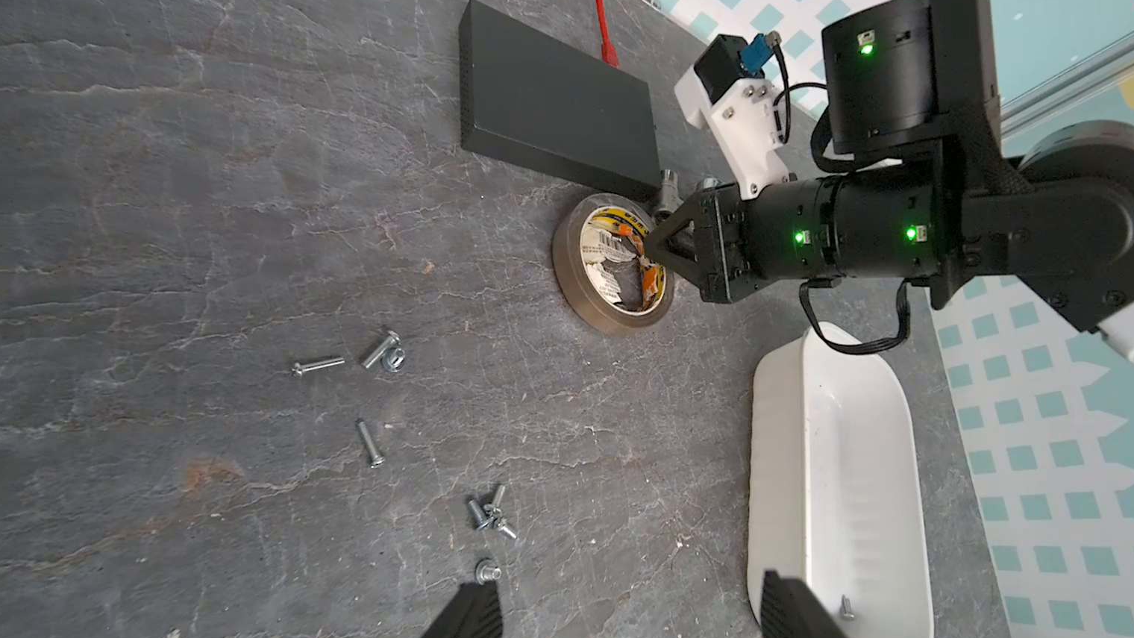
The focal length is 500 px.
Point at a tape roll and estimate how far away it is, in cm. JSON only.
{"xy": [589, 248], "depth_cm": 36.7}
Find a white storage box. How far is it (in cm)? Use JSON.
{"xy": [838, 521], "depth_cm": 45.6}
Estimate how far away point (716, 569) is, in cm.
36.2
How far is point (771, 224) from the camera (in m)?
0.299
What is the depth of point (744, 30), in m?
0.612
